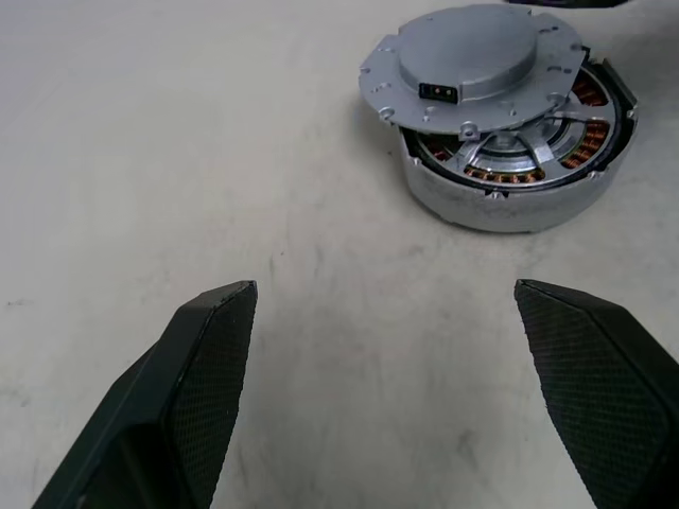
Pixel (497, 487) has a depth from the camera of 121 mm.
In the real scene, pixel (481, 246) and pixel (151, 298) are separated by 139 mm, point to point.
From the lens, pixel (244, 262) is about 180 mm away.
